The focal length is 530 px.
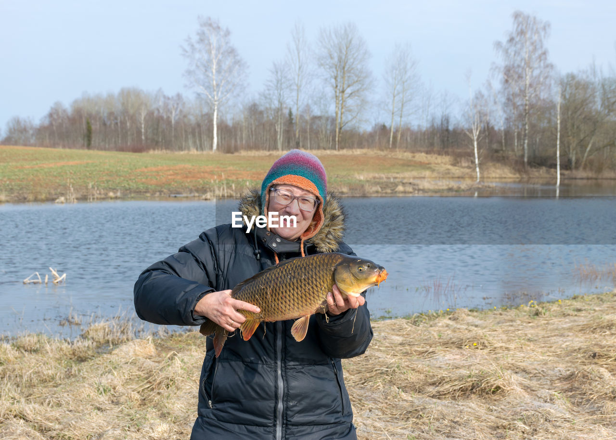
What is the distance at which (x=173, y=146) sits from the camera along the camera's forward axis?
71875 millimetres

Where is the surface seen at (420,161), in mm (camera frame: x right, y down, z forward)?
(10679, -5579, 49844)

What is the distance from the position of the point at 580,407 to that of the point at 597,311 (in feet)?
12.4

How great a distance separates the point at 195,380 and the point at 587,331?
4381mm

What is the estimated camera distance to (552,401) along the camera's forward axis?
13.3 ft

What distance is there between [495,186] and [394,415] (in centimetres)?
3628

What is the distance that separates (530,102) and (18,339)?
43.8 metres

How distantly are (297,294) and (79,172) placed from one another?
118ft

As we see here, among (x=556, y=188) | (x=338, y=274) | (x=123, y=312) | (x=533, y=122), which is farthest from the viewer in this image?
(x=533, y=122)

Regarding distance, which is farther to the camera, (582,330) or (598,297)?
(598,297)

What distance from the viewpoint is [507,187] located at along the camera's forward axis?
121 ft

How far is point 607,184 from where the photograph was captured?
39.7 meters

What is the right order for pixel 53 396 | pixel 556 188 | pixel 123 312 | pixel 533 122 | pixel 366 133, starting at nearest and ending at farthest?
pixel 53 396 → pixel 123 312 → pixel 556 188 → pixel 533 122 → pixel 366 133

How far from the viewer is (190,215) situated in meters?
20.9

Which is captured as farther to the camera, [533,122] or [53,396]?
[533,122]

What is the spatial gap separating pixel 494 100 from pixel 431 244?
1393 inches

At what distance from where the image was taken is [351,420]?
7.54 feet

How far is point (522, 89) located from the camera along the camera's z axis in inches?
1718

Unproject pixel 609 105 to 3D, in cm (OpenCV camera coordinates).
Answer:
(2413, -919, 4216)

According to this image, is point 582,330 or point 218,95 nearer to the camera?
point 582,330

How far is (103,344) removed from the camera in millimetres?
6656

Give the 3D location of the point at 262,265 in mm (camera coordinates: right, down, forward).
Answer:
(-204, 202, 2359)

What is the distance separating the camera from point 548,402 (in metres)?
4.06
